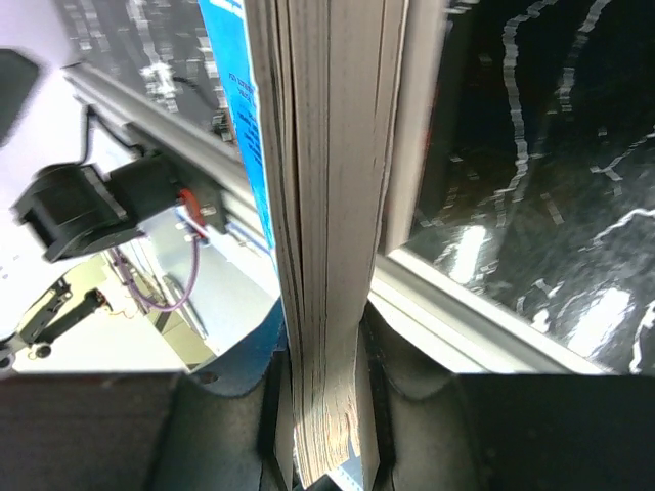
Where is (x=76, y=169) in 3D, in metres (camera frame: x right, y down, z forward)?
(-0.249, -0.079, 0.387)

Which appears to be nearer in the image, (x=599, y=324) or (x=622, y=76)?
(x=622, y=76)

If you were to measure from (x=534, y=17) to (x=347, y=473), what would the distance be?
2.085 feet

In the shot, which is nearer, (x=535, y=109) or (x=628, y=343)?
(x=535, y=109)

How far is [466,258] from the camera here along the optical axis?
8.59 inches

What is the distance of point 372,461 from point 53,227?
400mm

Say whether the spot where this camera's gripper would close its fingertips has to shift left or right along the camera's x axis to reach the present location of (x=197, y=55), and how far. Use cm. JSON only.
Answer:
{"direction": "left", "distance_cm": 10.3}

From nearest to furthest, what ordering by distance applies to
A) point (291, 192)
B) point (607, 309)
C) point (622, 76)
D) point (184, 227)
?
1. point (291, 192)
2. point (622, 76)
3. point (607, 309)
4. point (184, 227)

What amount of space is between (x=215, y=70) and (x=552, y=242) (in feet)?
0.85

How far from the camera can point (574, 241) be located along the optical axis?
0.17 meters

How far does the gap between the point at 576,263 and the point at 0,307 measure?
0.54 meters

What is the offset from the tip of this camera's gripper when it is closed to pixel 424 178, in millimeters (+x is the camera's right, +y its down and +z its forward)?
(50, -57, 61)

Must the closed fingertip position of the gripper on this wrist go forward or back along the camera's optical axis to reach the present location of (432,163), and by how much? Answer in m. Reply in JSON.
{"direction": "forward", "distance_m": 0.052}

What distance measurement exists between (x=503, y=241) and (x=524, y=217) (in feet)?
0.06

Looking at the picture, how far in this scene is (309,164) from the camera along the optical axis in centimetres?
8.3

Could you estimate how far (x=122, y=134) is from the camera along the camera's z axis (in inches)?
21.79

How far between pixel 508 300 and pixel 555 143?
89 millimetres

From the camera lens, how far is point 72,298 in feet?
4.28

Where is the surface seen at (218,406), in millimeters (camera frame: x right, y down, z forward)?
(-12, 17, 43)

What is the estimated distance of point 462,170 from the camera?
0.19 m

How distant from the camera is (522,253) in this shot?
190 millimetres

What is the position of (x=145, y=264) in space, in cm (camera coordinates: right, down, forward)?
(-44.5, 3.5, 95.7)

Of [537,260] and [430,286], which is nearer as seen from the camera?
[537,260]

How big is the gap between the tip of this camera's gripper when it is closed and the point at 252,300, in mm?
382

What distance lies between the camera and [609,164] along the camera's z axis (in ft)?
0.47

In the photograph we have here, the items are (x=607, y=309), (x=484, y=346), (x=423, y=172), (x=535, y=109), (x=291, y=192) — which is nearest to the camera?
(x=291, y=192)

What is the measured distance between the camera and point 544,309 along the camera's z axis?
198mm
